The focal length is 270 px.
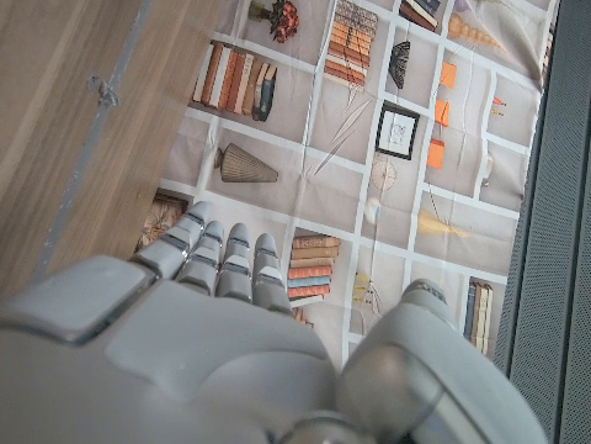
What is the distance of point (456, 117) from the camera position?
2.400 feet

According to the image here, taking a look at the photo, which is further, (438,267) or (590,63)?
(590,63)

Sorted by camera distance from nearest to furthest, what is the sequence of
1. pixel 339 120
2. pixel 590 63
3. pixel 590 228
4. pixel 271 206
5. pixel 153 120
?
pixel 153 120
pixel 271 206
pixel 339 120
pixel 590 228
pixel 590 63

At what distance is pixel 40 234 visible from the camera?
8.83 inches

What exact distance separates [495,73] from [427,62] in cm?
19.8

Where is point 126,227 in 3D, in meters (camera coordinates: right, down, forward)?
(-0.269, 0.008, 0.413)

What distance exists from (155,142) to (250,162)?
199 millimetres

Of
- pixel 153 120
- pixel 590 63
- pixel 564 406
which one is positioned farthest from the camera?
pixel 590 63

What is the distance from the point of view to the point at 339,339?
606 mm

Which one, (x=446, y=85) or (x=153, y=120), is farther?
(x=446, y=85)

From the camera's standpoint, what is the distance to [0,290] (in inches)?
7.73

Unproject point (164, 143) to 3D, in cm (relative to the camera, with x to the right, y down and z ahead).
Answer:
(-23.8, -13.0, 48.0)

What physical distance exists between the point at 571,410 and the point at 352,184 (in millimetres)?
1253

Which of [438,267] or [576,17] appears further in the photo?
[576,17]

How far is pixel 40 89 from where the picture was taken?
18.5cm

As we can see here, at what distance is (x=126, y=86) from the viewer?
0.980 feet

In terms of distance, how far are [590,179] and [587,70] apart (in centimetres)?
52.1

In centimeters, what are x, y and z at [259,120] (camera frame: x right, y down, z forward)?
(-8.1, -20.3, 59.5)

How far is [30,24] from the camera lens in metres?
0.16

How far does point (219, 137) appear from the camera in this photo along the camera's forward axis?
567mm

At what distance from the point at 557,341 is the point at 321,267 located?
1222mm

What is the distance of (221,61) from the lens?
0.58m

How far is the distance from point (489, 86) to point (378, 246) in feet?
1.63
